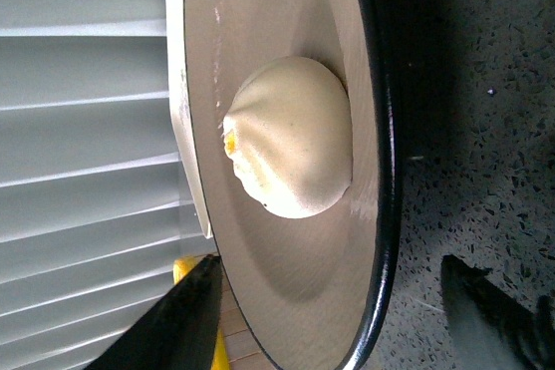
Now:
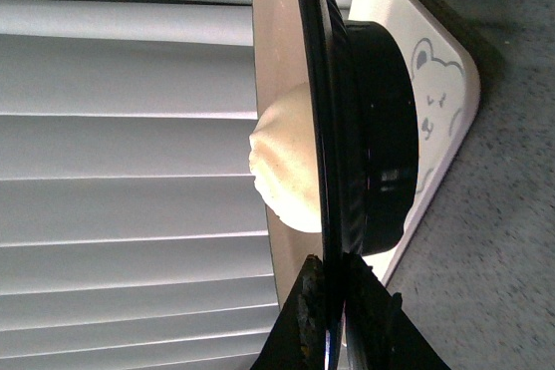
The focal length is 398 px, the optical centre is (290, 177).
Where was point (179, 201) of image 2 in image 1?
[39, 139]
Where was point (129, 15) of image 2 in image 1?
out of view
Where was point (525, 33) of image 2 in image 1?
out of view
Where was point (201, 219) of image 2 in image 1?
[68, 155]
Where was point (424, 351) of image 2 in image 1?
on the gripper
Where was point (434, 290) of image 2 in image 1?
hidden
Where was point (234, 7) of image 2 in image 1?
out of view
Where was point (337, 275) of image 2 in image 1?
on the gripper
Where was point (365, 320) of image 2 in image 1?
on the gripper
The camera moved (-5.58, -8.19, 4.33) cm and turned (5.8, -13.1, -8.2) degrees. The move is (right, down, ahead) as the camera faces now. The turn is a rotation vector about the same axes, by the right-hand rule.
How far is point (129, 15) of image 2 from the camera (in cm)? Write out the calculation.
In image 1: out of view, so can't triangulate
Estimated depth ≈ 42.2 cm
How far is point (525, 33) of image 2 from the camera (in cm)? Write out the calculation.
In image 1: out of view, so can't triangulate
Estimated depth ≈ 20.5 cm
